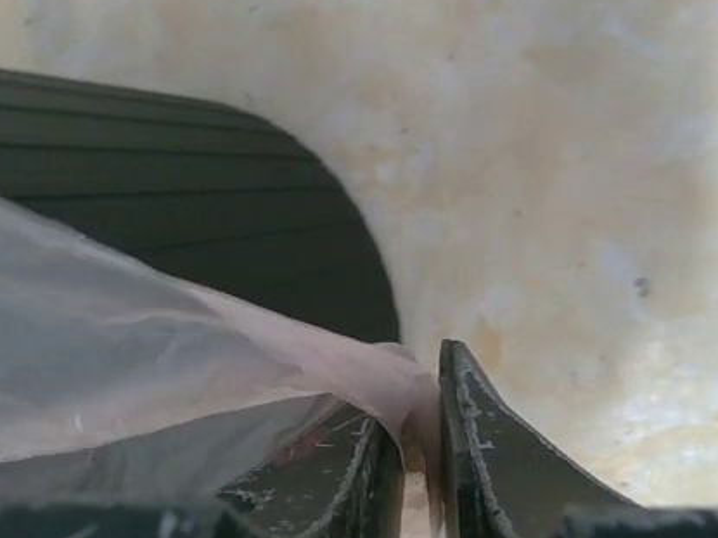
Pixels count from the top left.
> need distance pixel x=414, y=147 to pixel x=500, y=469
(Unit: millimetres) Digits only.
177
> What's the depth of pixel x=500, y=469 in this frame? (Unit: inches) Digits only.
3.3
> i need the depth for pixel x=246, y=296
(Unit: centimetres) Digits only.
21.2
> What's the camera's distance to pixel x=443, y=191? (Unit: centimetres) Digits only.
24.5
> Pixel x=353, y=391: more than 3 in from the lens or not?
yes
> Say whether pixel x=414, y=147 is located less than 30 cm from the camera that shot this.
yes
